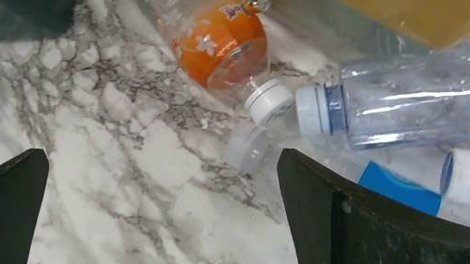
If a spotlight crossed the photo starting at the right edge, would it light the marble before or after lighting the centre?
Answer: After.
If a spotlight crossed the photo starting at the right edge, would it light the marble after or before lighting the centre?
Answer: After.
